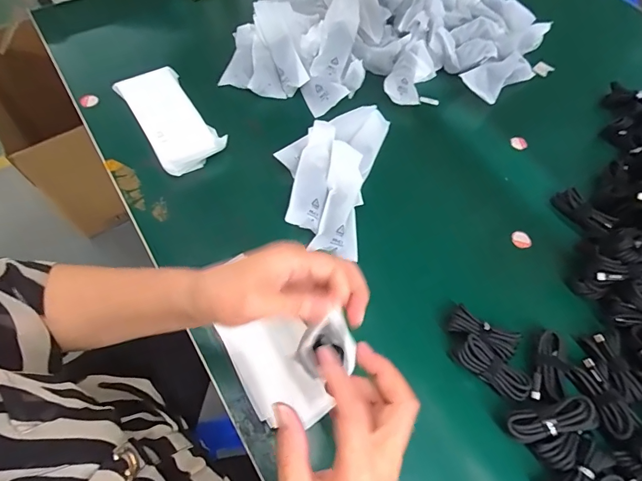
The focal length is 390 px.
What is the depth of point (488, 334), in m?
0.41
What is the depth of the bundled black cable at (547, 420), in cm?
36.9
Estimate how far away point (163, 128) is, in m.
0.53
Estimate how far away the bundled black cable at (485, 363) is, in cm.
40.6
